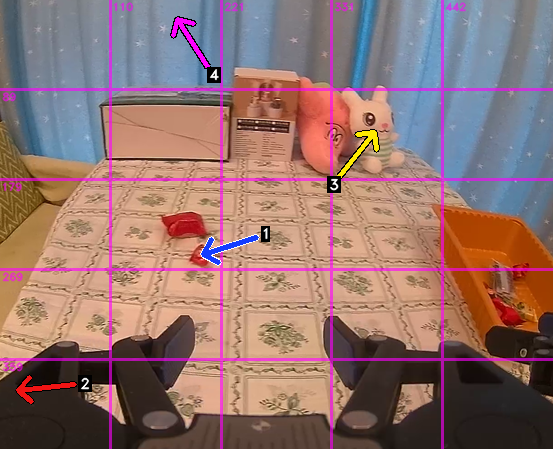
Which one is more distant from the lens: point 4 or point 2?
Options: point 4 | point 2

point 4

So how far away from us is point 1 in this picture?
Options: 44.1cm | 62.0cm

44.1cm

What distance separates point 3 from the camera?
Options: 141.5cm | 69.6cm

69.6cm

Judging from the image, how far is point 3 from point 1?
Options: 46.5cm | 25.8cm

46.5cm

